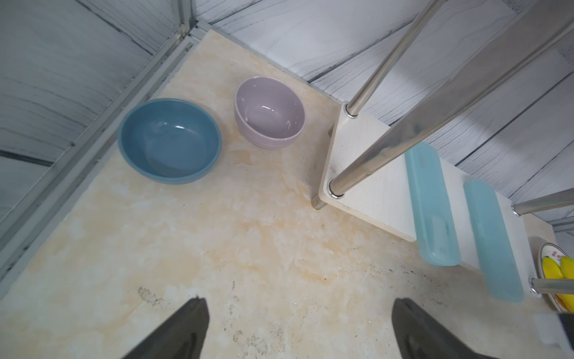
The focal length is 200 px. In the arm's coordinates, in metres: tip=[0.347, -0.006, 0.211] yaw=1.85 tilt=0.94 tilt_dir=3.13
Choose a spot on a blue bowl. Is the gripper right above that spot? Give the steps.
Blue bowl: pixel (168, 133)
Spot straight below the gripper: (238, 292)
Offset right in the image: about -0.123 m
Offset up in the image: about 0.195 m
Image right, in the arm's axes = (cos(yaw), sin(yaw)) = (cos(1.85), sin(1.85)) = (-0.276, 0.961)
Image up, in the arm's axes = (-sin(yaw), cos(yaw)) = (-0.961, -0.276)
Move = offset right * image right + offset up * image up = -0.123 * (-0.276, 0.961) + 0.195 * (-0.961, -0.276) = (-0.153, -0.172) m
New position = tip + move = (0.347, -0.006) + (-0.153, -0.172) = (0.194, -0.178) m
Distance to move = sqrt((-0.153)^2 + (-0.172)^2) = 0.230 m
Lined up (within 0.02 m)? 0.230 >= 0.02, so no
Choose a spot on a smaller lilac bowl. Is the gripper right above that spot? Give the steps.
Smaller lilac bowl: pixel (270, 111)
Spot straight below the gripper: (238, 292)
Offset right in the image: about 0.021 m
Offset up in the image: about 0.270 m
Image right, in the arm's axes = (cos(yaw), sin(yaw)) = (cos(1.85), sin(1.85)) = (-0.276, 0.961)
Image up, in the arm's axes = (-sin(yaw), cos(yaw)) = (-0.961, -0.276)
Move = offset right * image right + offset up * image up = 0.021 * (-0.276, 0.961) + 0.270 * (-0.961, -0.276) = (-0.265, -0.054) m
New position = tip + move = (0.347, -0.006) + (-0.265, -0.054) = (0.082, -0.060) m
Distance to move = sqrt((-0.265)^2 + (-0.054)^2) = 0.270 m
Lined up (within 0.02 m)? 0.270 >= 0.02, so no
